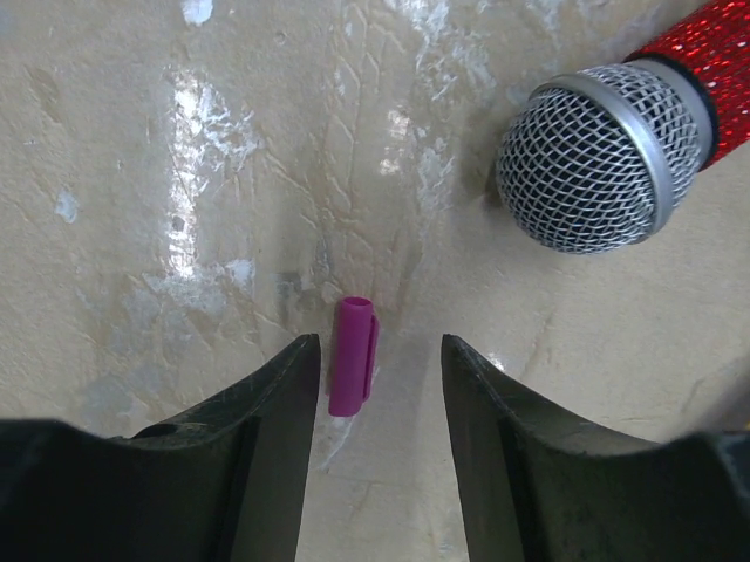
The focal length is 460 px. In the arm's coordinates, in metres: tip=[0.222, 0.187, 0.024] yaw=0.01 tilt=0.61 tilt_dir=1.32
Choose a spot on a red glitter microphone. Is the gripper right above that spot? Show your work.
Red glitter microphone: at (605, 151)
Where the gripper would land: (375, 332)
Gap right in the picture ~ 0.048 m
Gap up in the picture ~ 0.061 m
Picture right, in the arm's axes = (cos(yaw), sin(yaw)) = (cos(0.01), sin(0.01)) = (1.000, 0.010)
Picture up, in the arm's axes = (-sin(yaw), cos(yaw)) = (-0.010, 1.000)
Move = gap right * picture right + gap up * picture up = 0.048 * (1.000, 0.010) + 0.061 * (-0.010, 1.000) = (0.047, 0.061) m
Goal = tip + move = (0.222, 0.187) + (0.047, 0.061) = (0.269, 0.248) m
Length of the move = sqrt(0.047**2 + 0.061**2) = 0.077 m
Lined up (within 0.02 m)? 0.077 >= 0.02, so no
